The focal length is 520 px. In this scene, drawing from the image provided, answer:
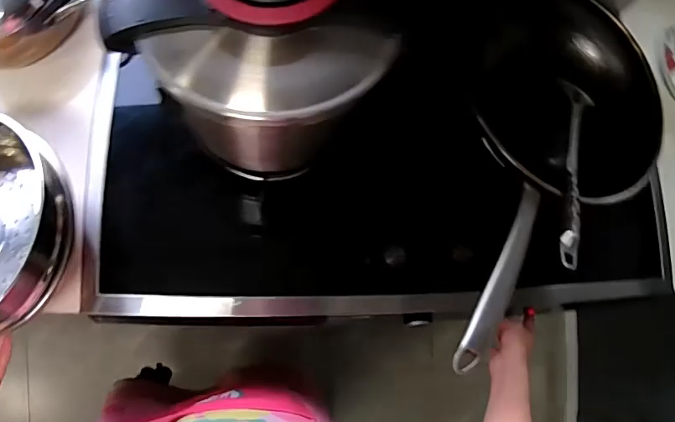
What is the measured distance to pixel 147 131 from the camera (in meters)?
0.649

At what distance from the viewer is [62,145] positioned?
0.629 metres

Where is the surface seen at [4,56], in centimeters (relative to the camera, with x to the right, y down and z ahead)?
(-45.7, -21.6, 58.1)

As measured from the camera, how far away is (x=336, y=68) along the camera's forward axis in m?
0.467

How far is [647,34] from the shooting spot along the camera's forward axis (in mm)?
778

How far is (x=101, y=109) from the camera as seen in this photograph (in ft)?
2.091

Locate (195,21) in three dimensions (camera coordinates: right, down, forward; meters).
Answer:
(-0.118, -0.160, 0.401)

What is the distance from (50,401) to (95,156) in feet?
2.863

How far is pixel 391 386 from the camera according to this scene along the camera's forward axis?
1.180 m

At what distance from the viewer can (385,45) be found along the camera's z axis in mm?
434

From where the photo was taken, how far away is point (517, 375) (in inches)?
21.56

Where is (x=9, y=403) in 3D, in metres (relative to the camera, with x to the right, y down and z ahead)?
(-0.877, 0.521, 1.113)

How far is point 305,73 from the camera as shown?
0.467 metres
